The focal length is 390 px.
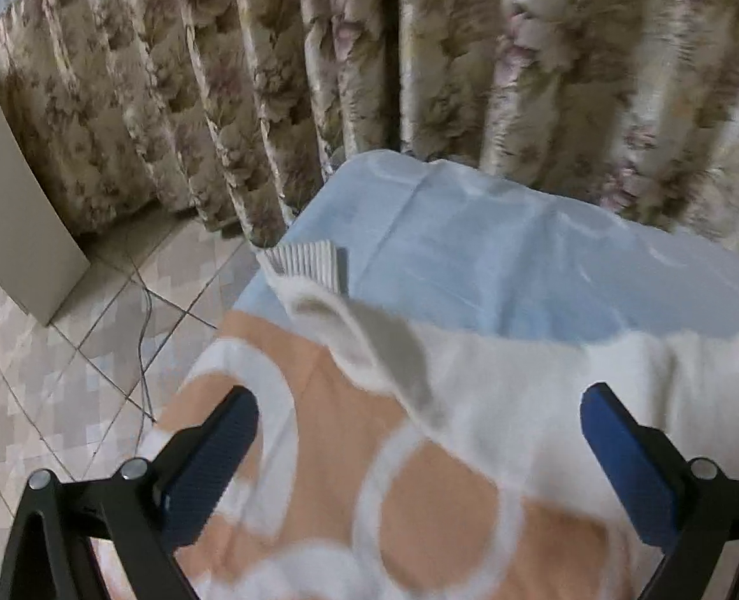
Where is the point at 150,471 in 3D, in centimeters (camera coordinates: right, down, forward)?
(-5.0, 3.9, 7.2)

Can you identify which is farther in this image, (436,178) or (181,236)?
(181,236)

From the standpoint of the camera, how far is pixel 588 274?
0.299 metres

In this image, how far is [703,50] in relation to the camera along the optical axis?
29.7cm

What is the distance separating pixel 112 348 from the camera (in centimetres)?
100.0

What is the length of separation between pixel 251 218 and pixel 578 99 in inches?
30.75

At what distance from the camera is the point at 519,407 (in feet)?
0.788

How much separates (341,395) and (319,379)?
0.064 feet

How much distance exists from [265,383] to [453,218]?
21.2 centimetres

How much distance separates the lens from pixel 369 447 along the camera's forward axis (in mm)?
234

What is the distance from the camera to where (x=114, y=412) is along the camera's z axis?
0.884 meters

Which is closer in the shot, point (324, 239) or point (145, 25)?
point (324, 239)

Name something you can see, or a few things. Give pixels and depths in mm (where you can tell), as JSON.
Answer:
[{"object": "cable", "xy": [143, 335]}, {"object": "bedcover", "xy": [448, 553], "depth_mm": 190}]

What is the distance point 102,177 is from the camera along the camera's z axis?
1.089 m

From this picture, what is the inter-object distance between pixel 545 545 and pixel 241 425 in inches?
7.66

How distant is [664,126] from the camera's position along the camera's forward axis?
16.00 inches

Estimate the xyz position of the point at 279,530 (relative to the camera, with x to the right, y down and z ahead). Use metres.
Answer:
(-0.057, 0.138, 0.202)
